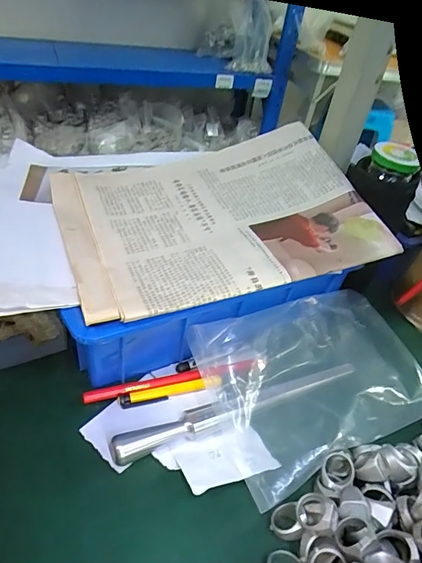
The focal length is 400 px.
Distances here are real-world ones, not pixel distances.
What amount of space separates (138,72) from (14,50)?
0.493 meters

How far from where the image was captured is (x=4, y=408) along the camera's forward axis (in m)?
0.325

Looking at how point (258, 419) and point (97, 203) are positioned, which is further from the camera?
point (97, 203)

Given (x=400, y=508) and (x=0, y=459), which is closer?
(x=400, y=508)

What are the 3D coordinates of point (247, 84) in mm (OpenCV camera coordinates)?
(141, -756, 1550)

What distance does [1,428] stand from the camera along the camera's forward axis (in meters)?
0.314

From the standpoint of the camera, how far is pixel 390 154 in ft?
1.269

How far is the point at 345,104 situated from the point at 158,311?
281 millimetres

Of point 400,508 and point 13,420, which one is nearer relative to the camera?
point 400,508

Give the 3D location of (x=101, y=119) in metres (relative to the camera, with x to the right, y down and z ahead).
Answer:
(-0.451, -0.666, 1.656)

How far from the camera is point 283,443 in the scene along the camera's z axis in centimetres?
31.7

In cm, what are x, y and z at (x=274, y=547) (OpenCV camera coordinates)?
(4.3, 18.0, 27.2)

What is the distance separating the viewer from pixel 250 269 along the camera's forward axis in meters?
0.321

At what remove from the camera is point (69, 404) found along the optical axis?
0.331 m

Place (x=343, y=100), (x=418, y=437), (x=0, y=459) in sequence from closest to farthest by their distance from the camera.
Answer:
(x=0, y=459) < (x=418, y=437) < (x=343, y=100)

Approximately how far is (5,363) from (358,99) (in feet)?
1.317

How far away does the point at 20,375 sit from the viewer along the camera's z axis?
1.133ft

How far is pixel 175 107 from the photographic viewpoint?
1.611 m

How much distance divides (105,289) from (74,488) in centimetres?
14.5

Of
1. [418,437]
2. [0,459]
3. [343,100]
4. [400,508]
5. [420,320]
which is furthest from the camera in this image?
[420,320]

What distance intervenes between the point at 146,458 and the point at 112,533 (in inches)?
2.05

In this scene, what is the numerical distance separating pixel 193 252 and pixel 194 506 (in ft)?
0.625

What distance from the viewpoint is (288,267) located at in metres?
0.328
